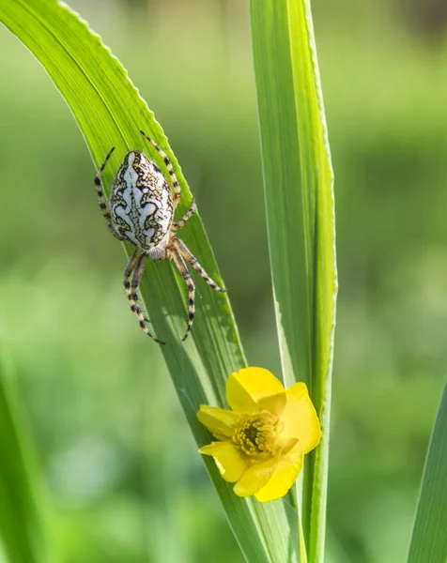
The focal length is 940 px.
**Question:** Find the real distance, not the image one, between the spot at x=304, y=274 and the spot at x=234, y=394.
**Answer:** About 0.017 m, straight-line.

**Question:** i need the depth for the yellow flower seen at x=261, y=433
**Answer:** I'd say 0.118 m.

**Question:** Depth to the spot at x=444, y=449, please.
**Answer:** 0.113 m or so.

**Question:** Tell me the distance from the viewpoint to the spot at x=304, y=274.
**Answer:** Roughly 0.116 m from the viewpoint.

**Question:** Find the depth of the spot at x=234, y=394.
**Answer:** The camera is 0.115 m from the spot at x=234, y=394.

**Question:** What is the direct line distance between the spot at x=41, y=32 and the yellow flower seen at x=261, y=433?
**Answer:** 0.055 m

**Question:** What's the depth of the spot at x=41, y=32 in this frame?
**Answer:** Roughly 0.108 m from the viewpoint.

